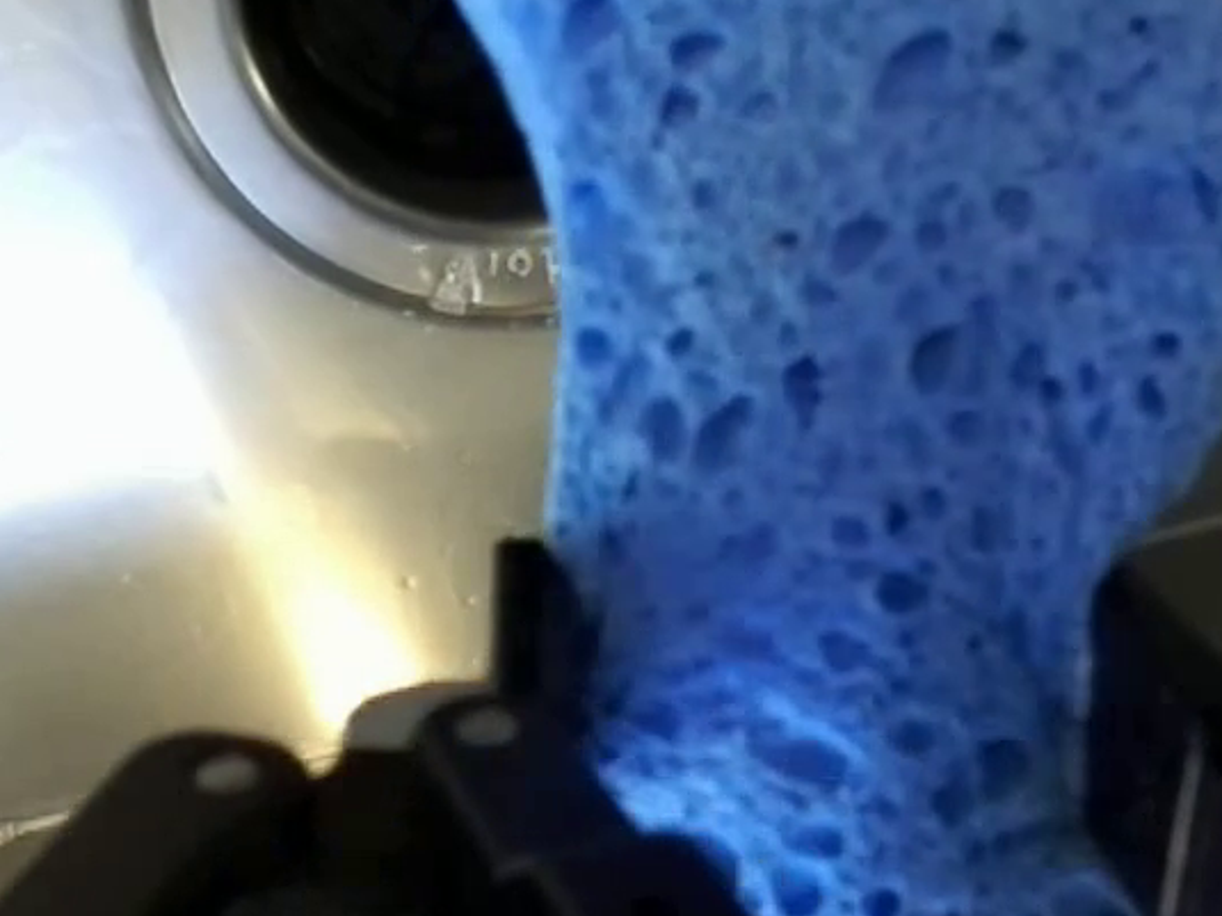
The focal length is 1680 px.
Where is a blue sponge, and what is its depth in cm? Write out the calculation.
Position in the image: (891, 193)
Edge pixels: (549, 483), (1213, 444)
Apparent size = √((1213 - 549)² + (483 - 444)²) = 665 px
Real size ≈ 6.0 cm
Distance from the camera = focal length × real size / apparent size = 1680 × 6.0 / 665 = 15.2 cm
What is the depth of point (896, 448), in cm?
14.8
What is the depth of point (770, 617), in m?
0.149
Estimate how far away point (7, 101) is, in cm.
26.5
